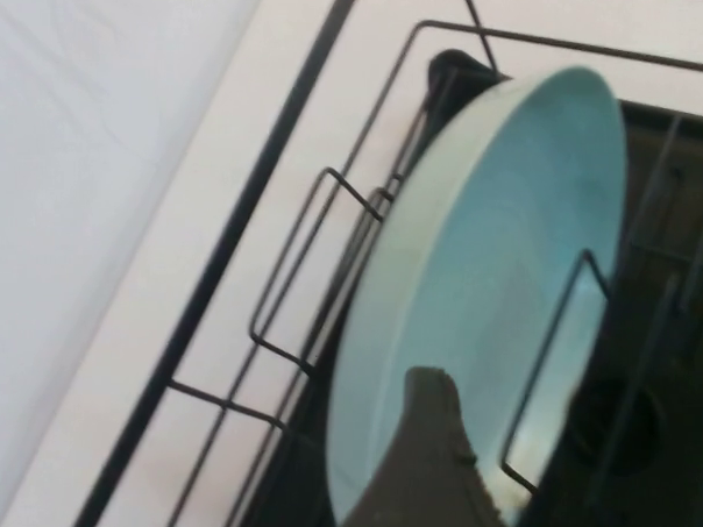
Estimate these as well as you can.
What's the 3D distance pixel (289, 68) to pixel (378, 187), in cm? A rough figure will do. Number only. 12
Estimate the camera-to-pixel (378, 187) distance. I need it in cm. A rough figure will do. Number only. 43
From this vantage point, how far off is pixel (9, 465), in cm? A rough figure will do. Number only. 44
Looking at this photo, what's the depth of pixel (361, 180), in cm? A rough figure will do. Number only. 44
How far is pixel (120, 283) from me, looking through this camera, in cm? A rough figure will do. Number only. 48
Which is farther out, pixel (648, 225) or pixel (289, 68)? pixel (289, 68)
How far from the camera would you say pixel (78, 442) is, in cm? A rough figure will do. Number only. 45
